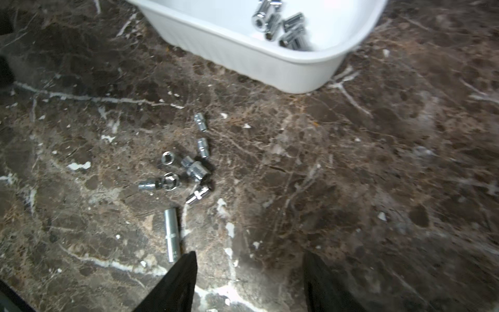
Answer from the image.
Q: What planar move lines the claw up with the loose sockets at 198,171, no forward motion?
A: 4.8 cm left; 0.2 cm up
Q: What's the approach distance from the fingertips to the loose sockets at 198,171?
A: 8.3 cm
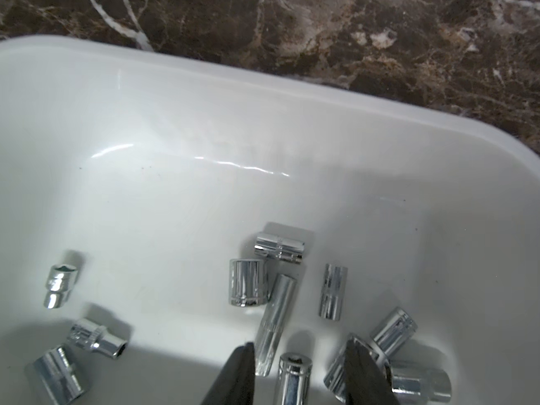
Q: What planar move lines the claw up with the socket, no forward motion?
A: 0.2 cm left; 4.8 cm down
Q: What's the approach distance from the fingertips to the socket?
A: 2.0 cm
